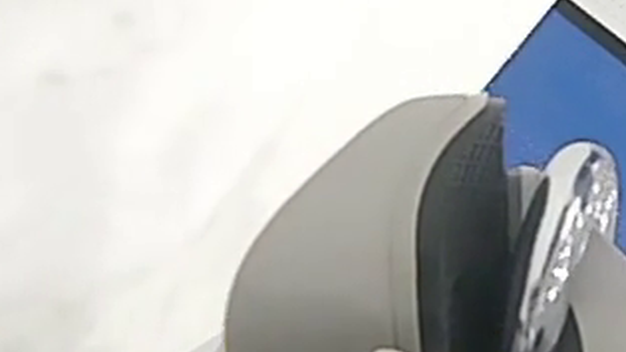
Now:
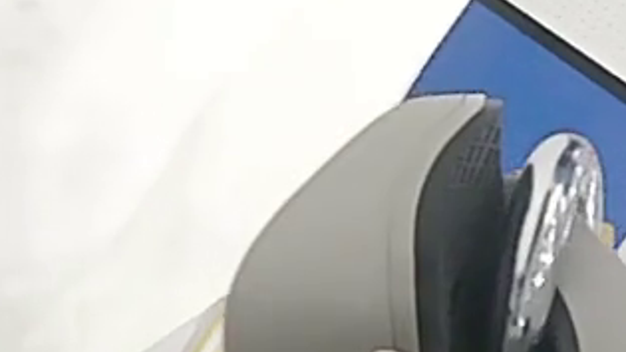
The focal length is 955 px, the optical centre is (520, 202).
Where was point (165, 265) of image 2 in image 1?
[230, 265]
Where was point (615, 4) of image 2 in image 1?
out of view
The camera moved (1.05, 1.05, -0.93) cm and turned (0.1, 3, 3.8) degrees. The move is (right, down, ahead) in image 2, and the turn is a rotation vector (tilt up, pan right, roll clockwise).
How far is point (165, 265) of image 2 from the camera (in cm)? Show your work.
In image 1: (230, 265)
Lens distortion: small
Corrected for the turn = (230, 265) rotated by (-0.1, -3, -3.8) degrees = (179, 289)
Disparity in y = 289 - 265 = 24 px
Pixels from centre = 289 - 202 = 87 px
Depth = (focal length * move down - pixels from centre * move ahead) / disparity = (955 * 1.05 - 87 * (-0.93)) / 24 = (1002.75 - (-80.91)) / 24 = 1083.66 / 24 = 45.2 cm
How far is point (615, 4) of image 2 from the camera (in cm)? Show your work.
In image 1: out of view, so can't triangulate
Estimated depth: about 315.7 cm
